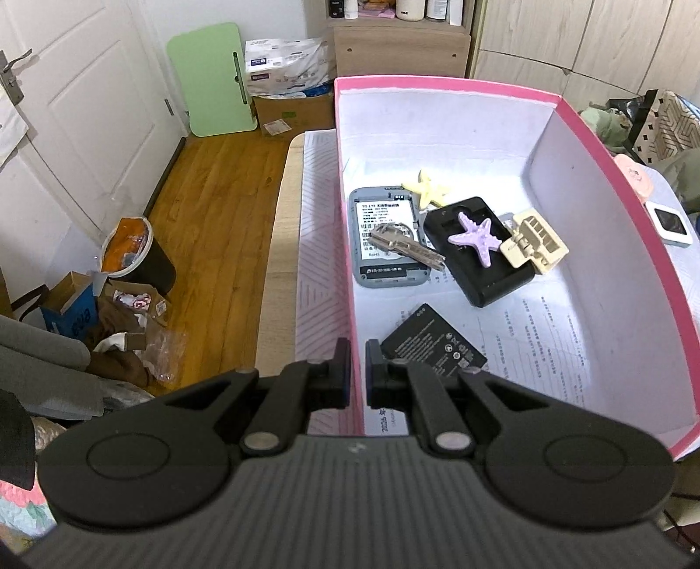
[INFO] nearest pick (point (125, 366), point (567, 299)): Point (567, 299)
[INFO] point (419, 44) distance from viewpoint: 86.8 cm
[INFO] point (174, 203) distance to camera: 125.5 cm
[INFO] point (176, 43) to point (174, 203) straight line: 75.0 cm
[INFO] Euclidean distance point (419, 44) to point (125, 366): 133.2 cm
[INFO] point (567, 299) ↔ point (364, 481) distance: 26.6 cm
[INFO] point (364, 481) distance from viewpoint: 4.7 cm
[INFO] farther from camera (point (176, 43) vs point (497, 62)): Point (176, 43)
